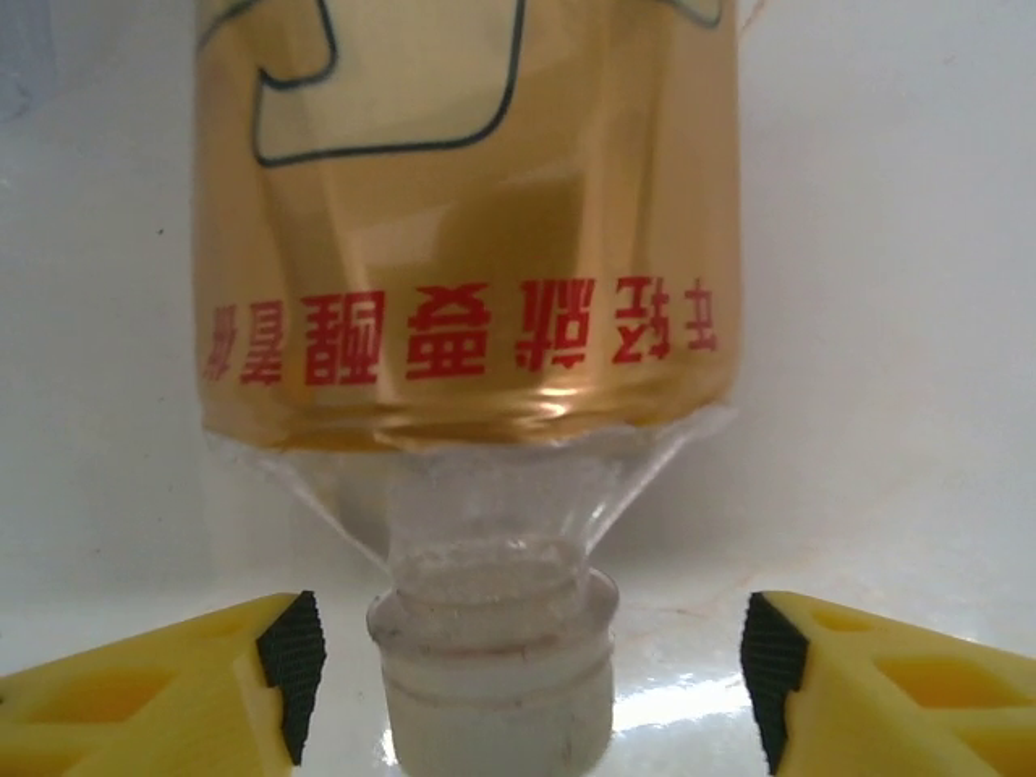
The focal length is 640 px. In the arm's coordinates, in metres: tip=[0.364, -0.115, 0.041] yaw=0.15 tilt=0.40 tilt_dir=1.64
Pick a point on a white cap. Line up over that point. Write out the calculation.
White cap: pixel (515, 711)
Spot straight below the gripper: (529, 624)
Error right in the picture: about -0.002 m
Error up in the picture: about 0.000 m
Picture right, in the arm's axes = (cos(yaw), sin(yaw)) = (cos(0.15), sin(0.15)) = (0.989, 0.149)
Picture up, in the arm's axes = (-sin(yaw), cos(yaw)) = (-0.149, 0.989)
Move = error right * picture right + error up * picture up = -0.002 * (0.989, 0.149) + 0.000 * (-0.149, 0.989) = (-0.002, 0.000) m
Target = tip + move = (0.364, -0.115) + (-0.002, 0.000) = (0.362, -0.115) m
Distance to move = sqrt((-0.002)^2 + 0.000^2) = 0.002 m
Already lined up (within 0.02 m)? 0.002 < 0.02, so yes
